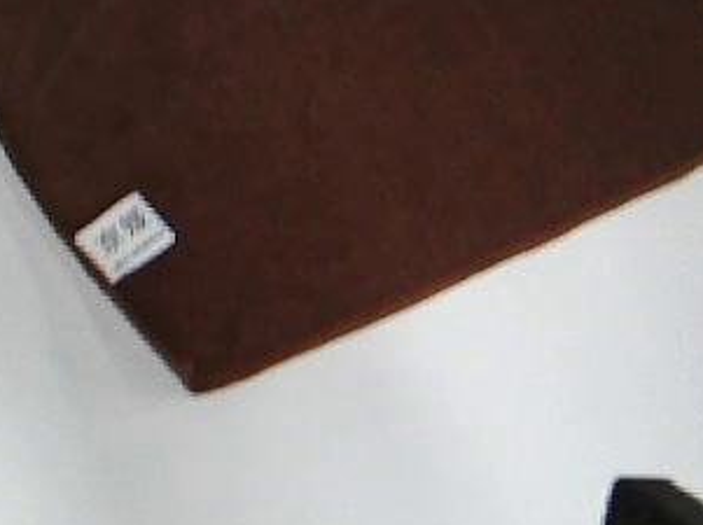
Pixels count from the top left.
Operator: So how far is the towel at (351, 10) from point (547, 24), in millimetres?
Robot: Just about 85 millimetres.
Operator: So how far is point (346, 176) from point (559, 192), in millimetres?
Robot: Just about 89 millimetres.
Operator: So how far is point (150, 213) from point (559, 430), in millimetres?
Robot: Just about 184 millimetres.
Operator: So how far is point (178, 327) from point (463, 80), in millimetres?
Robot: Just about 161 millimetres.
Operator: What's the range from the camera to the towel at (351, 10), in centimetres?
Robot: I'd estimate 49.2 centimetres.
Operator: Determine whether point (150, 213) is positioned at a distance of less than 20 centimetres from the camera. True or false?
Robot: false
